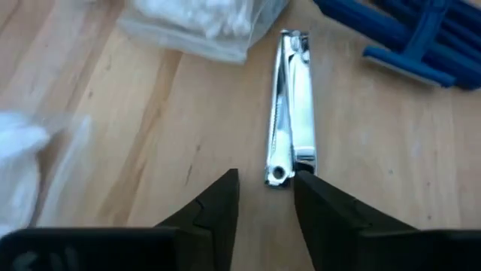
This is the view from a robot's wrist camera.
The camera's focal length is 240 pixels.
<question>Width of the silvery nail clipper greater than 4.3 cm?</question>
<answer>no</answer>
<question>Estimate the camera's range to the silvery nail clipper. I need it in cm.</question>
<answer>11 cm</answer>
